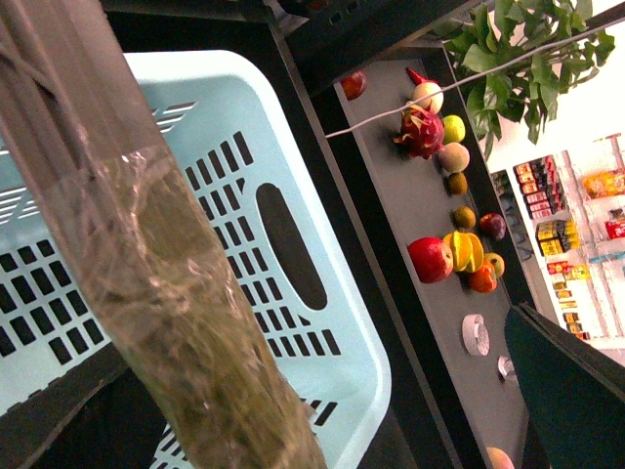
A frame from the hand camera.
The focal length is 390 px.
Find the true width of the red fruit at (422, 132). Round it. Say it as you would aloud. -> Four inches.
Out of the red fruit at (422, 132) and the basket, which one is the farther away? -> The red fruit.
